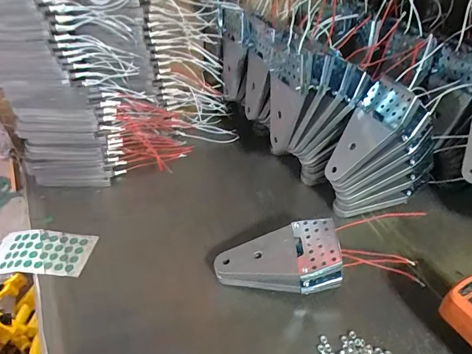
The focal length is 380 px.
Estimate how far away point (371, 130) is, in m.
0.446
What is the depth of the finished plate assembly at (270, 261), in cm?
40.8
